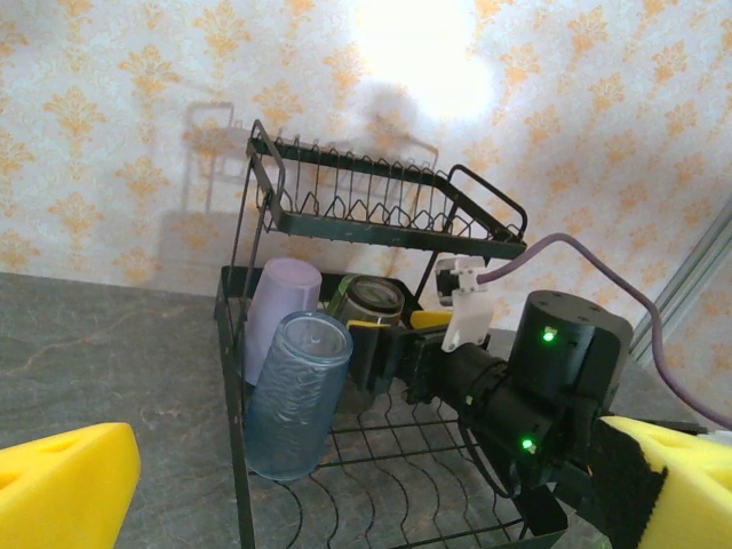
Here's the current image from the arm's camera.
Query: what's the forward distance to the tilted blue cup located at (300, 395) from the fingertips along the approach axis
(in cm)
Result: That'd be 22.4 cm.
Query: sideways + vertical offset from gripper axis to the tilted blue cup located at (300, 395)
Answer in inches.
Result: Shift 2.2 in to the left and 7.1 in down.
